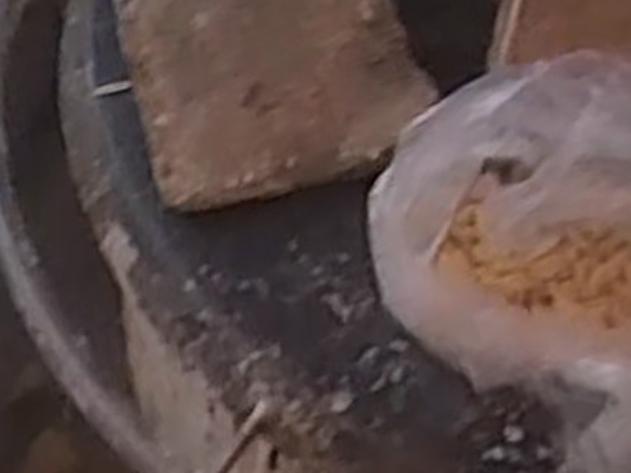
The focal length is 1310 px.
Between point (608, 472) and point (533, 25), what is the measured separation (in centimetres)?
23.4

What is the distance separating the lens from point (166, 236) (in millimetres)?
671

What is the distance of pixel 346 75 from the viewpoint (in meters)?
0.723

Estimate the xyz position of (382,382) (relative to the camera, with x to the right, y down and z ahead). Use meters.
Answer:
(0.031, 0.069, 0.632)

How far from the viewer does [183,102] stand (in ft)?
2.347

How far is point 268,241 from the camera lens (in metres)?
0.674

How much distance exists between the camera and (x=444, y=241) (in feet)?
2.169

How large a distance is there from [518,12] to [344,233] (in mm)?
145

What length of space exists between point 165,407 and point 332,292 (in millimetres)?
248

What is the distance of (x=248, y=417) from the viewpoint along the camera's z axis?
0.636 meters

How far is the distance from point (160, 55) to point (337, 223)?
0.483 feet

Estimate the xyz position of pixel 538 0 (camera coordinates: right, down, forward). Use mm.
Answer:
(112, -119, 669)

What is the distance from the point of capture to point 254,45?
2.417 feet

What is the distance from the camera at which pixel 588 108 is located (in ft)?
2.023

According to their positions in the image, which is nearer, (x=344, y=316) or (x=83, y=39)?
(x=344, y=316)

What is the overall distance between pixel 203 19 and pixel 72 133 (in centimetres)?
10.0

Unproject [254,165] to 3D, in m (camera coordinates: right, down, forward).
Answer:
(-0.032, -0.037, 0.684)

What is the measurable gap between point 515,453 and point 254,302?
142 millimetres

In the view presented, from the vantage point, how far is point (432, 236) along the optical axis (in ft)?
2.164

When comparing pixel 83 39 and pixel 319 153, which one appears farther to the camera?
pixel 83 39
